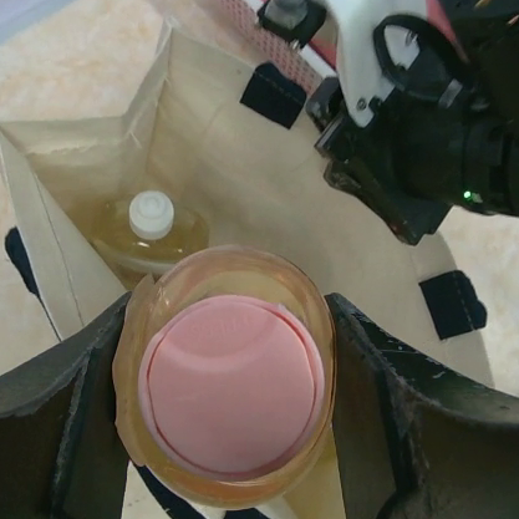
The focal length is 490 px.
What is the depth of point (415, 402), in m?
0.071
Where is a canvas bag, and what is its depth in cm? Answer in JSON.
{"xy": [186, 140], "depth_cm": 36.9}
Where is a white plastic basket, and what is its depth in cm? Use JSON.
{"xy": [305, 67], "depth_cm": 50.5}
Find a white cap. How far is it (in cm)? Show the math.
Position in the image: (149, 208)
Edge pixels: (151, 191), (151, 239)
Size in pixels = 239 - 191 = 48 px
Real size ≈ 3.4 cm
Depth = focal length · real size / size in pixels = 490 · 3.4 / 48 = 34.7 cm
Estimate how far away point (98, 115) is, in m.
0.541
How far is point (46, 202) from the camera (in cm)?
27.3
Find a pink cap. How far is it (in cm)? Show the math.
Position in the image: (230, 376)
Edge pixels: (138, 387), (324, 387)
Size in pixels = 324 - 138 = 186 px
Real size ≈ 3.9 cm
Depth = focal length · real size / size in pixels = 490 · 3.9 / 186 = 10.3 cm
